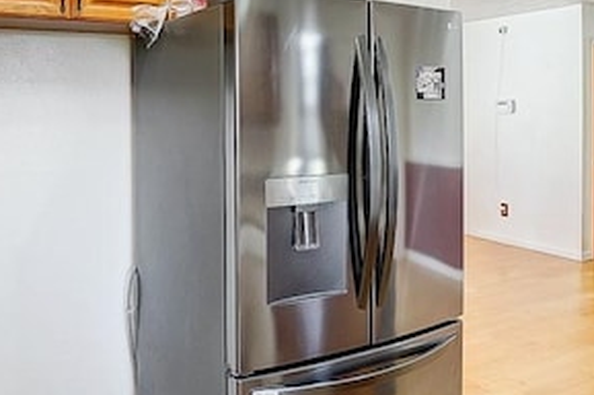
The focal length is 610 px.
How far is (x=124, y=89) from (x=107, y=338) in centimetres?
99

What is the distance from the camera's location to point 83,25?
2117mm

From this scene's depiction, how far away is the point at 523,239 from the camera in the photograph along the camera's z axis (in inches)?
258

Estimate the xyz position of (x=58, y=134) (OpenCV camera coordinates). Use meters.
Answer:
(-0.91, -0.24, 2.25)

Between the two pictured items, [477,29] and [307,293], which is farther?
[477,29]

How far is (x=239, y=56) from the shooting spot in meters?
1.62

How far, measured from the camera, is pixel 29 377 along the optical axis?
2296 mm

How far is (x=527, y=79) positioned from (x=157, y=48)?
512 centimetres

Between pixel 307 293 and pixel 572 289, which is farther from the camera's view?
pixel 572 289

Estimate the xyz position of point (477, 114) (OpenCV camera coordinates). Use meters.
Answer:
(2.00, -0.95, 6.90)

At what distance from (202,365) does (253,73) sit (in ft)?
2.97

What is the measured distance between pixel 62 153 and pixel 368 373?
4.46 ft

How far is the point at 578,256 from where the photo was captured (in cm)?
599

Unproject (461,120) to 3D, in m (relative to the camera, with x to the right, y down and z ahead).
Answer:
(0.57, -0.28, 2.15)

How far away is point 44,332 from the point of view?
2309mm

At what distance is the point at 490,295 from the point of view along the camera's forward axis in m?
4.93

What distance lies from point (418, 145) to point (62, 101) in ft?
4.34

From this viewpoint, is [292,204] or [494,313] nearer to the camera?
[292,204]

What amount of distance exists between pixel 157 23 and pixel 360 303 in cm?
114

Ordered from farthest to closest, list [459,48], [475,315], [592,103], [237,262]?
[592,103]
[475,315]
[459,48]
[237,262]

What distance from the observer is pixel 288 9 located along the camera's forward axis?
1677mm

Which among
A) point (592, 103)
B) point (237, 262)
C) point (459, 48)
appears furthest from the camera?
point (592, 103)

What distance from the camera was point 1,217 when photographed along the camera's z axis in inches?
85.9
